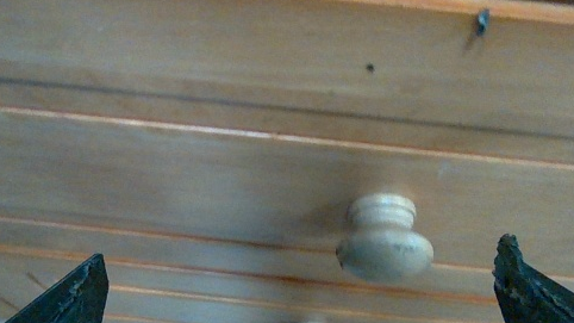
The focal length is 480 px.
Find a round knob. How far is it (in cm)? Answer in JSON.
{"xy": [384, 250], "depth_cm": 11.5}
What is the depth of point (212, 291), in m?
0.218
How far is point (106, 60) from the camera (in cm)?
8.7
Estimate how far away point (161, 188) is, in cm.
12.9
